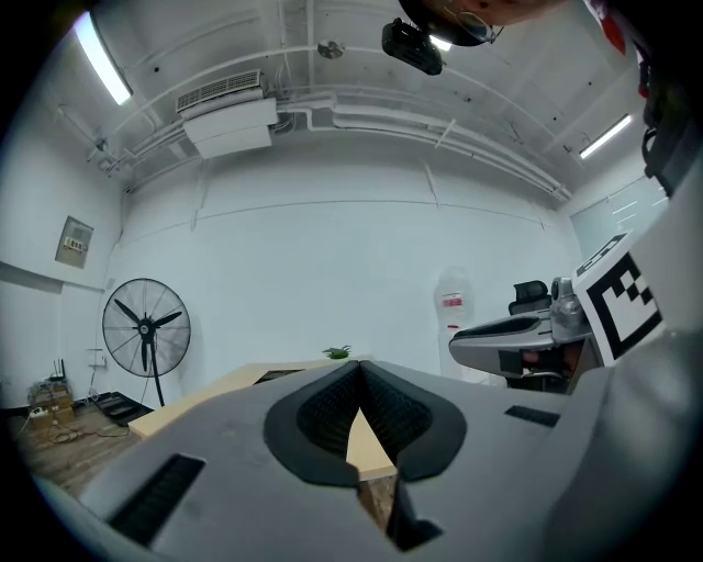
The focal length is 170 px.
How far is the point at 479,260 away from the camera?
154.3 centimetres

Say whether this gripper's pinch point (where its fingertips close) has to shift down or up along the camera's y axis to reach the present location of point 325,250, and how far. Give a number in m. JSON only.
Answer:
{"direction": "up", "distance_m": 0.298}

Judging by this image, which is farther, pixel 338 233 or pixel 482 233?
pixel 482 233

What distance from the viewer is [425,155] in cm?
178.4

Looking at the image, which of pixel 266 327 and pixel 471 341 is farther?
pixel 266 327

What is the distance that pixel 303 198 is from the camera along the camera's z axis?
1427 mm

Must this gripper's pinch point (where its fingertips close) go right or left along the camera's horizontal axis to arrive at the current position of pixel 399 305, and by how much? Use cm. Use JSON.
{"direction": "right", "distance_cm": 35.9}

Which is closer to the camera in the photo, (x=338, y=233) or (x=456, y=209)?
(x=338, y=233)

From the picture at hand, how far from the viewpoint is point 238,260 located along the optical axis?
123.7 centimetres

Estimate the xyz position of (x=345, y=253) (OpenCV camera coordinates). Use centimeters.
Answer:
(-7.6, -22.8, 136.4)

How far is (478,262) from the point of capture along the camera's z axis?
5.032 ft

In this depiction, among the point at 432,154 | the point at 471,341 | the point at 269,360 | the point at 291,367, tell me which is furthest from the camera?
the point at 432,154

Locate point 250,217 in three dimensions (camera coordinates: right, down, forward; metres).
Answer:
(-0.949, -0.574, 1.325)

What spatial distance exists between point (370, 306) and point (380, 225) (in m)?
0.737

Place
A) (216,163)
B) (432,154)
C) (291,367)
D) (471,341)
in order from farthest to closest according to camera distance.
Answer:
1. (432,154)
2. (216,163)
3. (291,367)
4. (471,341)

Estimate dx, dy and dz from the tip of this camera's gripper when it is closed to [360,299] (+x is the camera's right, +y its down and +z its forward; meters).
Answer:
(0.041, 0.096, 1.194)

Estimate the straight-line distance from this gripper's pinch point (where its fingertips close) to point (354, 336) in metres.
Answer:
1.191

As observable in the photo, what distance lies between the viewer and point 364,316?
1.279 metres

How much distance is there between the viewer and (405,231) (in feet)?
4.864

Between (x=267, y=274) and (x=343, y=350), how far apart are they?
33.66 inches

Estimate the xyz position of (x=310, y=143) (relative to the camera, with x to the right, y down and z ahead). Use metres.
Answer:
(-0.524, -1.626, 1.600)

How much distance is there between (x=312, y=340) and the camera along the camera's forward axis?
3.919 feet

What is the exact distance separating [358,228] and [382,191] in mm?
525

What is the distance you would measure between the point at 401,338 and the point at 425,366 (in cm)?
33.9

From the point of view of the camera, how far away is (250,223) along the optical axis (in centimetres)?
131.5

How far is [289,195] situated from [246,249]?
2.096ft

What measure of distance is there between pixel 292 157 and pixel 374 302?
1.763 meters
